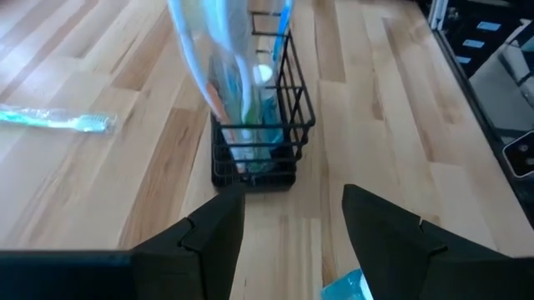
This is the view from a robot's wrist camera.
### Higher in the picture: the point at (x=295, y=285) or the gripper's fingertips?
The gripper's fingertips

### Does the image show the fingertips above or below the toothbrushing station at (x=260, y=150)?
Below

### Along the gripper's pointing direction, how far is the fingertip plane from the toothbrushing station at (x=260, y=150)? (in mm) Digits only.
117

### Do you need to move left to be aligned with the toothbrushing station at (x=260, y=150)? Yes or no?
Yes

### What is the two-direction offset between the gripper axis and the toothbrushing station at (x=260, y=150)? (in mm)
17 left; 21 down

